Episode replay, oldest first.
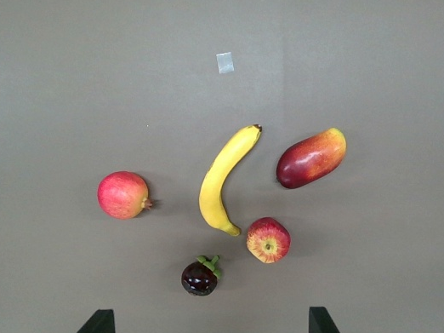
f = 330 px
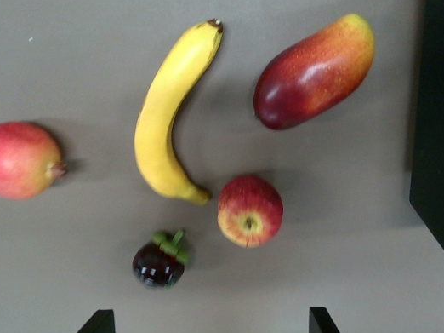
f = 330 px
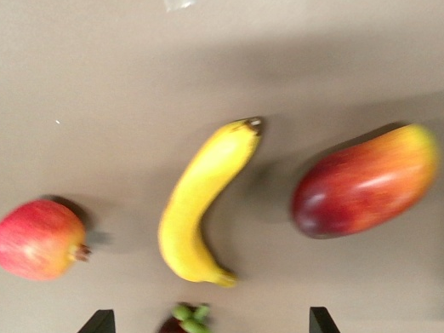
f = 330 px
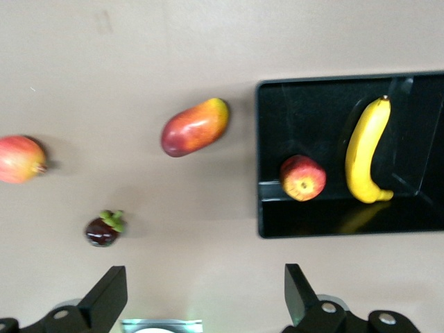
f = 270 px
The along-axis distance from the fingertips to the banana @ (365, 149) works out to 28 centimetres.
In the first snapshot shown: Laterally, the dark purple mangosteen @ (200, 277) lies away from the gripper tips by 5 centimetres to the left.
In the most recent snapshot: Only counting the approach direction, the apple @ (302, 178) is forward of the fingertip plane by 26 centimetres.
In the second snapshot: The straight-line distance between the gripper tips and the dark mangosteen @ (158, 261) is 23 centimetres.
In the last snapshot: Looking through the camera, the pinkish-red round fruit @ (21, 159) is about 42 centimetres away.
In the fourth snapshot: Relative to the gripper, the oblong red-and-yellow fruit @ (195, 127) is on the left.
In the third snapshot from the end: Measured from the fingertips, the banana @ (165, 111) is 21 centimetres away.
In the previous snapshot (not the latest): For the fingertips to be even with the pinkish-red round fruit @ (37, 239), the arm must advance 14 centimetres.
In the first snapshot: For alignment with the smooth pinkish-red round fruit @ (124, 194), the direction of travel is left.
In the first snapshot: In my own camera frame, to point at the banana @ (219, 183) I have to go up.
